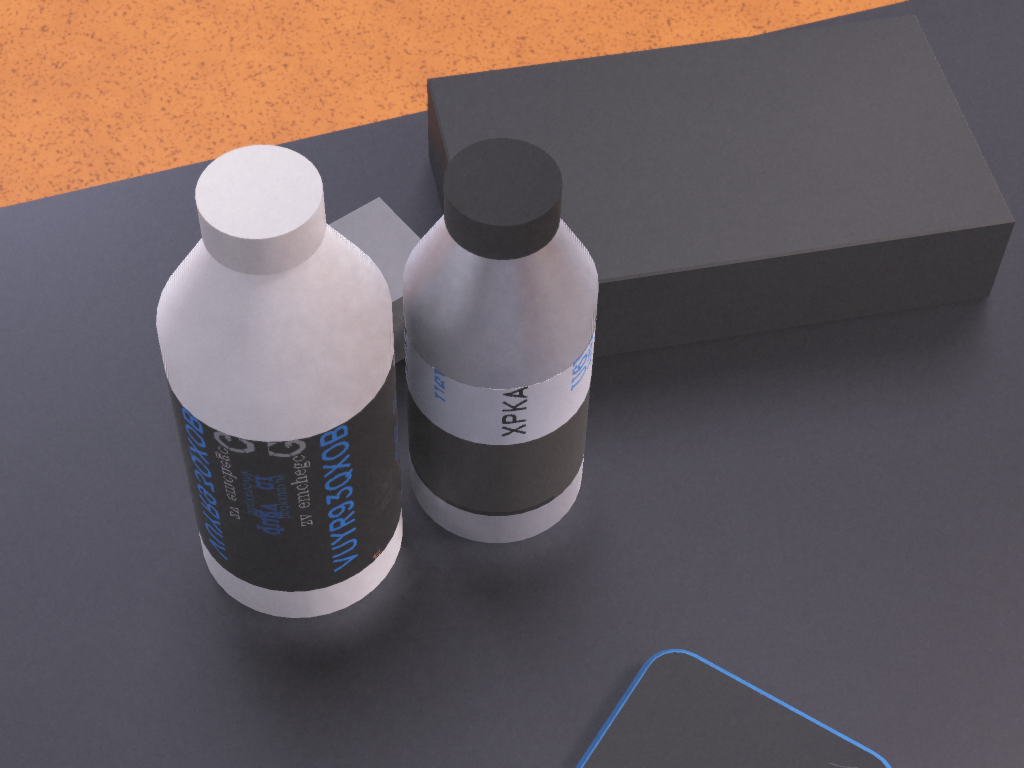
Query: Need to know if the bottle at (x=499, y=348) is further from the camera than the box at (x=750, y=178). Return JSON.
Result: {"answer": false}
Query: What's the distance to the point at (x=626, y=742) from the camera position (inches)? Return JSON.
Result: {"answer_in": 21}
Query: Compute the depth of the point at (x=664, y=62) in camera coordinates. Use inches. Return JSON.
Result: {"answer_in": 25}
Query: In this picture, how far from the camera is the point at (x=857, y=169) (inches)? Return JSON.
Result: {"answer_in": 24}
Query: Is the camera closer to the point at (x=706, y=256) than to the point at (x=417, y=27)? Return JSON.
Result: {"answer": true}
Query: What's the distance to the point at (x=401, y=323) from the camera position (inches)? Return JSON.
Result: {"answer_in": 23}
